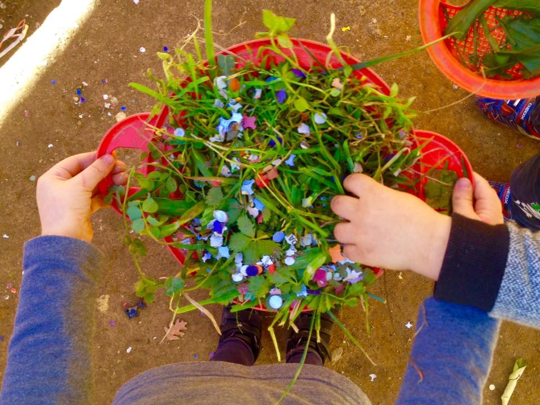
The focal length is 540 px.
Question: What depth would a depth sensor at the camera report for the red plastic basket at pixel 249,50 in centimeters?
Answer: around 48.6 cm

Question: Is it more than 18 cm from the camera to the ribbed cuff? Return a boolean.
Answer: true

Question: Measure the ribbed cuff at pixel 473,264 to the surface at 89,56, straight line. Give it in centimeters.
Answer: around 52.8 cm

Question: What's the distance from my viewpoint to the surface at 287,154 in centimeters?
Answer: around 46.0 cm

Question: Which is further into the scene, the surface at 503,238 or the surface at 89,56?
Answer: the surface at 89,56

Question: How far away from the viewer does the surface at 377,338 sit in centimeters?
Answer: around 69.5 cm

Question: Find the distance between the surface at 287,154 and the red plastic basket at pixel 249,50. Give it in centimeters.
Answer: around 10.4 cm

